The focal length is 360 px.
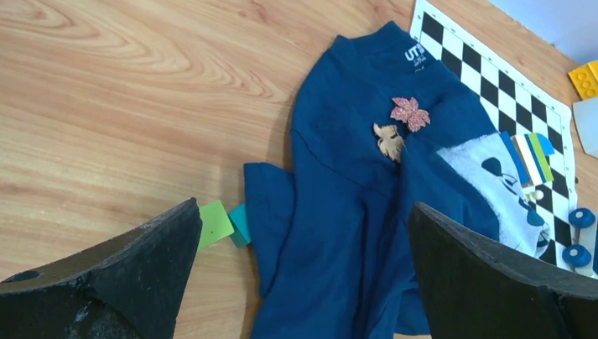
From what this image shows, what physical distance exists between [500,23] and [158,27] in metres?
0.529

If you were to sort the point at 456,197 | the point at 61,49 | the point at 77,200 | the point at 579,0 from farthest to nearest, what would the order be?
the point at 579,0 > the point at 456,197 > the point at 61,49 > the point at 77,200

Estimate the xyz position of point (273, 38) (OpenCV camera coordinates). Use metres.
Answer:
(-0.024, -0.124, 0.341)

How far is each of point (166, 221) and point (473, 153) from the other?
32.5 cm

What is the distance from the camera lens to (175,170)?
0.862 feet

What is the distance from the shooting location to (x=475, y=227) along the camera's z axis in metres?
0.304

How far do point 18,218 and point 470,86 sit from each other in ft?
1.595

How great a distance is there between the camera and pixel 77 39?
259 mm

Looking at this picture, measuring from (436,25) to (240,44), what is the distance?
0.957ft

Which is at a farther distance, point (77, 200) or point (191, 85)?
point (191, 85)

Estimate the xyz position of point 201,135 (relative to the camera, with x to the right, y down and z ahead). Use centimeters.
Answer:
(-7.5, -2.6, 28.0)

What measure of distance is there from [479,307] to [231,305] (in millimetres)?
197

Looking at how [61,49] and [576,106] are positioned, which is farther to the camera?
[576,106]

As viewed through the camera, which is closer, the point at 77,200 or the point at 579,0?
the point at 77,200

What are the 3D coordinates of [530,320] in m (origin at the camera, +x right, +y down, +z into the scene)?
(0.045, 0.029, 0.069)

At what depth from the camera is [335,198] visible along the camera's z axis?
0.291 meters

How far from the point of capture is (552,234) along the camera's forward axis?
0.455 m

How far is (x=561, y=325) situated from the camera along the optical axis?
0.198 ft

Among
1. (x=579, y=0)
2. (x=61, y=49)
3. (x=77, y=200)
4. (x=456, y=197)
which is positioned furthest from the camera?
(x=579, y=0)

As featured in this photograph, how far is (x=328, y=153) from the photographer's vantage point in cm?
31.4

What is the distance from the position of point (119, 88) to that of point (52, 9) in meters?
0.071

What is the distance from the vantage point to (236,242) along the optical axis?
260mm

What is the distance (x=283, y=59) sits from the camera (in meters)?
0.339
